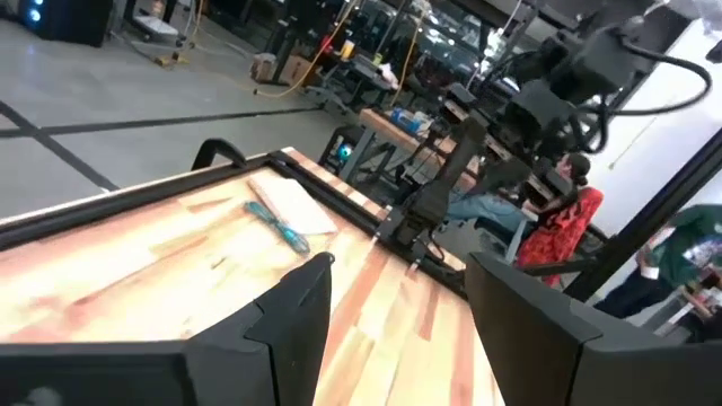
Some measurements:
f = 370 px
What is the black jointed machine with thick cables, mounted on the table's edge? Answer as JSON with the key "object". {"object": "robot arm"}
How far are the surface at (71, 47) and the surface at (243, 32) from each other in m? About 2.92 meters apart.
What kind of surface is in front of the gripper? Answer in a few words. A light wooden tabletop
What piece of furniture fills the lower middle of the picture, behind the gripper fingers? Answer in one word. Table
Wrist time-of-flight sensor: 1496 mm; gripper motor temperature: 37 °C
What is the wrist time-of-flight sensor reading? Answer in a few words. 1496 mm
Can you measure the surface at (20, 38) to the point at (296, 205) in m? Straight line: 3.03 meters.
